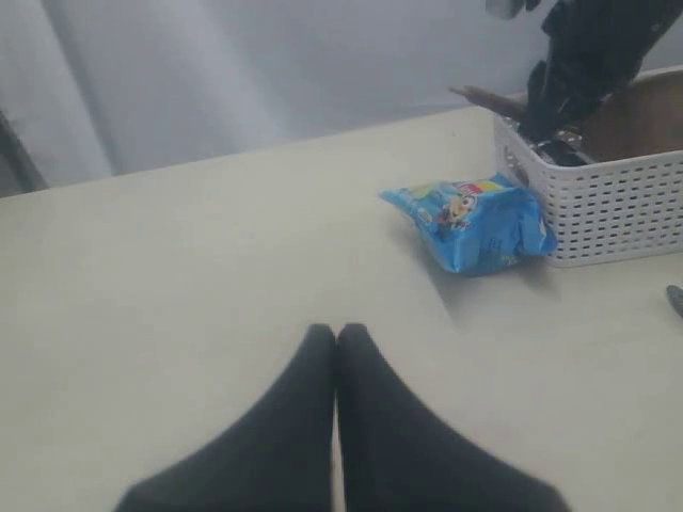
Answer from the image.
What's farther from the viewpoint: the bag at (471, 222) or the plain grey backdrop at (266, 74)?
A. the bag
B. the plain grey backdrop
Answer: B
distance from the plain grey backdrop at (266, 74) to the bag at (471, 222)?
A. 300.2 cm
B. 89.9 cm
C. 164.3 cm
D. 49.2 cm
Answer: D
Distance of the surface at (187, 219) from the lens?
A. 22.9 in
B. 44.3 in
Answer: A
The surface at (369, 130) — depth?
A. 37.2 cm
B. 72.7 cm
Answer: B
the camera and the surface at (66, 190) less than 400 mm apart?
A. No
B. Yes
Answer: A
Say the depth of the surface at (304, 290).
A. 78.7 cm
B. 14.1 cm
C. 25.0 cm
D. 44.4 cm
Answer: D
